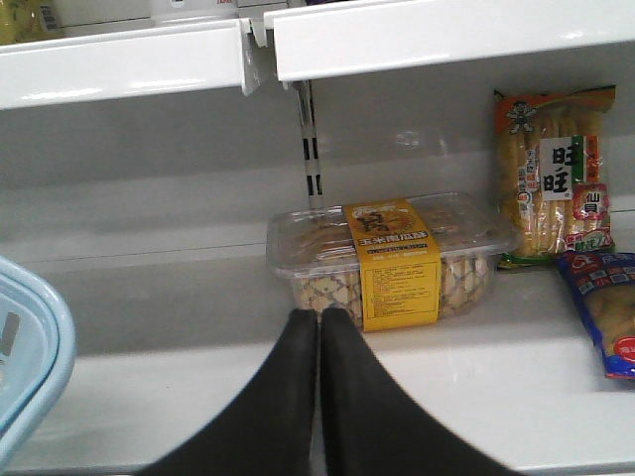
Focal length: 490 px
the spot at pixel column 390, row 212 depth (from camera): 52.3 centimetres
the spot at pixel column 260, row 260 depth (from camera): 67.3 centimetres
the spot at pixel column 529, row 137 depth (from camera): 55.0 centimetres
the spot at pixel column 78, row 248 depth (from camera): 69.7 centimetres
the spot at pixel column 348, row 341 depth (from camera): 9.8 centimetres
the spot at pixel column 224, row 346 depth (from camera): 50.2 centimetres
